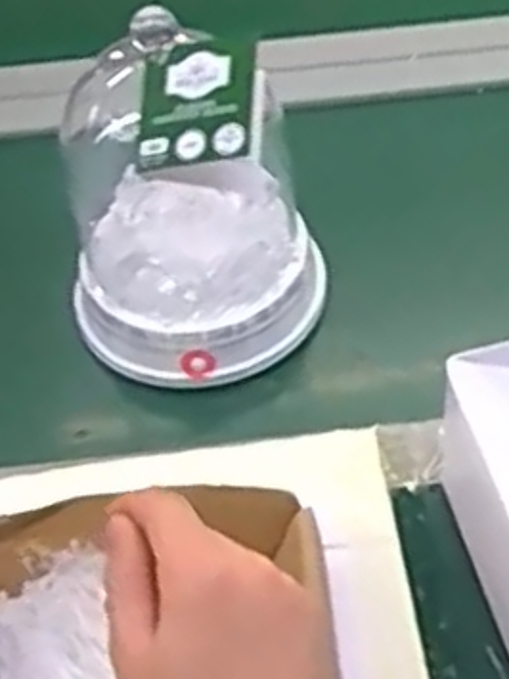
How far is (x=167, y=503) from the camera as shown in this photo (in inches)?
19.73

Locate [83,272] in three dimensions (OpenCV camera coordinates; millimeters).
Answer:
(-107, -42, 742)

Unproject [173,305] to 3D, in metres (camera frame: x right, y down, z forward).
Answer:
(-0.047, -0.020, 0.686)

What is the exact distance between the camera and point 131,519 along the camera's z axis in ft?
1.639

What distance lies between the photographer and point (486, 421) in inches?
21.74

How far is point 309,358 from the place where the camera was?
1099 mm

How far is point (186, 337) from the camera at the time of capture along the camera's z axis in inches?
26.92

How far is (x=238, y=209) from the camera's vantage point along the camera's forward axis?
0.723 metres

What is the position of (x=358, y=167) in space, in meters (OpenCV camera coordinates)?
(0.086, -0.143, 0.967)

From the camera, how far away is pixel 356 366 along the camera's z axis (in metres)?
1.111

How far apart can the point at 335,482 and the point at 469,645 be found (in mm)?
112

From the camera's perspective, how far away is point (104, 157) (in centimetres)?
67.1

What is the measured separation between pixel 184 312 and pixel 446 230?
0.427 metres

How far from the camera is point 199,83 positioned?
587mm
